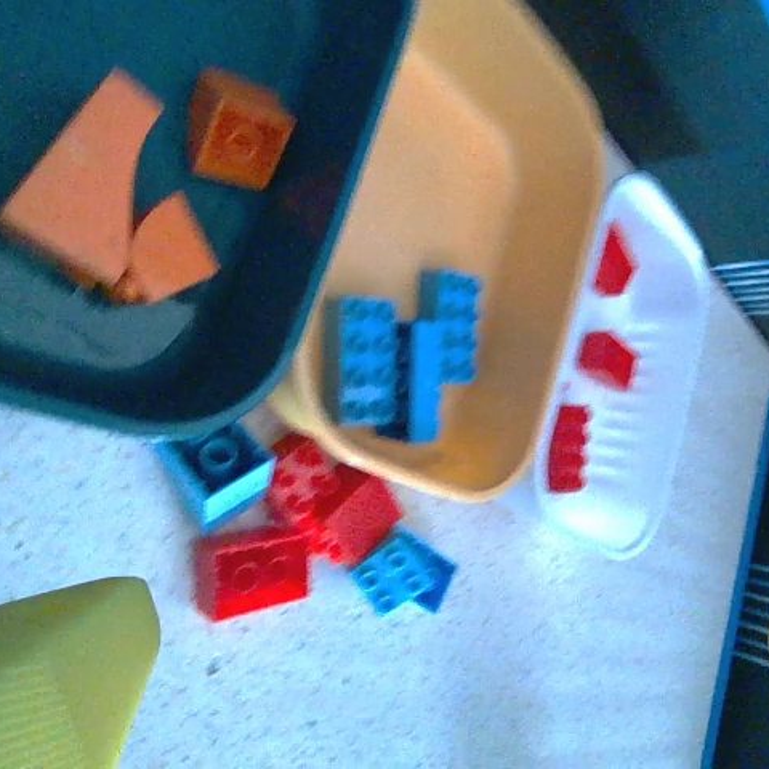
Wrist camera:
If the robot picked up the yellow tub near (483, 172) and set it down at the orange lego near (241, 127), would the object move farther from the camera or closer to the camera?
Closer.
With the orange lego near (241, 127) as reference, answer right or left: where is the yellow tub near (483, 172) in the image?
Right.
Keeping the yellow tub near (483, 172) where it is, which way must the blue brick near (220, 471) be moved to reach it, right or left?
Right.
